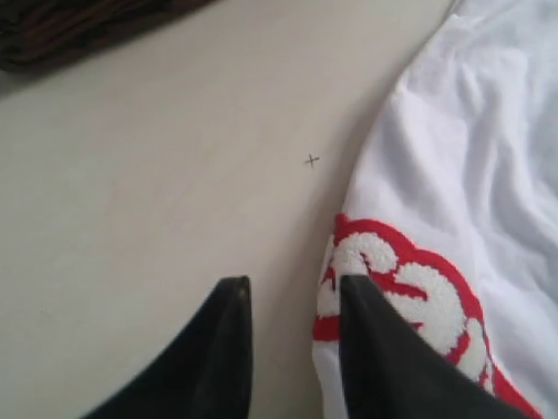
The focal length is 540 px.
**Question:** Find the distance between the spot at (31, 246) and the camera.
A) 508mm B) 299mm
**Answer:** B) 299mm

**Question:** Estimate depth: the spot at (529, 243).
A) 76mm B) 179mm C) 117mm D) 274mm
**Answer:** D) 274mm

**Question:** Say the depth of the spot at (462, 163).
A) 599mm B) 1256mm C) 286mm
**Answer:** C) 286mm

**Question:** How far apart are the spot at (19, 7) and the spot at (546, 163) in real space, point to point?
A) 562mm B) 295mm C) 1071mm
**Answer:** B) 295mm

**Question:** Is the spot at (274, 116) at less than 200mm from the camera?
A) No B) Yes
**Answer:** A) No

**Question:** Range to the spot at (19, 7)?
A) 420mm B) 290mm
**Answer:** B) 290mm

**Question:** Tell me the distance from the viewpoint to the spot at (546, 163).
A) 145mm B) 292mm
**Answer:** B) 292mm

